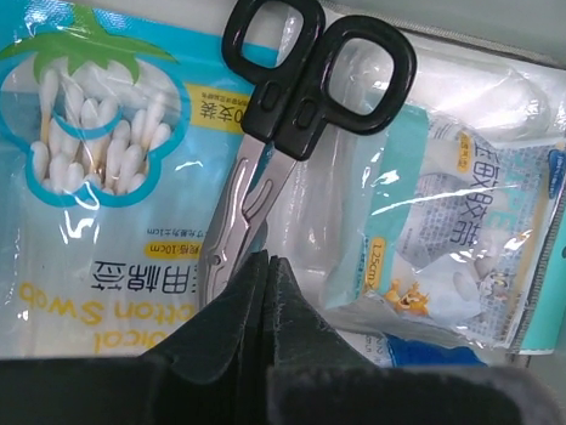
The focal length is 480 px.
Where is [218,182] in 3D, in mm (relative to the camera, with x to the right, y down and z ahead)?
(-21, -10, 156)

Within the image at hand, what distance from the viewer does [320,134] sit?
0.143 m

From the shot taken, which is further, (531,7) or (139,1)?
(139,1)

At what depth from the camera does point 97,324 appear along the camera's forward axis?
0.160 metres

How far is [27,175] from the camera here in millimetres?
148

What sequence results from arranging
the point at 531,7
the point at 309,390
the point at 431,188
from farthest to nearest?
1. the point at 431,188
2. the point at 531,7
3. the point at 309,390

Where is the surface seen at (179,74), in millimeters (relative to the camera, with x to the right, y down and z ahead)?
(-33, -44, 150)

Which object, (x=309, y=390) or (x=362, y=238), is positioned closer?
(x=309, y=390)

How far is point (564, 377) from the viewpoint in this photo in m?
0.164

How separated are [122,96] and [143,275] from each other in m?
0.058

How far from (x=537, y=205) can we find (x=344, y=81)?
74mm

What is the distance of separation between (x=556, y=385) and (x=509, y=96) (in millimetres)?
103

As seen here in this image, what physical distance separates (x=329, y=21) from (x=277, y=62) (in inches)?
0.87

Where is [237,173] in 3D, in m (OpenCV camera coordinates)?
(-0.015, -0.013, 0.154)

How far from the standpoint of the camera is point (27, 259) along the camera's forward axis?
0.153 meters

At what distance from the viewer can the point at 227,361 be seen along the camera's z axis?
0.073m

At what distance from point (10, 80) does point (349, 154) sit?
4.15 inches

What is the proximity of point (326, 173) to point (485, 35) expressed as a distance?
73mm

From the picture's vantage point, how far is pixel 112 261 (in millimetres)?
155

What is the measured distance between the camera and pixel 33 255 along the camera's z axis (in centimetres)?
15.3

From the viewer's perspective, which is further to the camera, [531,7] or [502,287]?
[502,287]

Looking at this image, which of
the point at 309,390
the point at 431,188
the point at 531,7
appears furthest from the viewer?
the point at 431,188

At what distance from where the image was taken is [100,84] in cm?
14.6
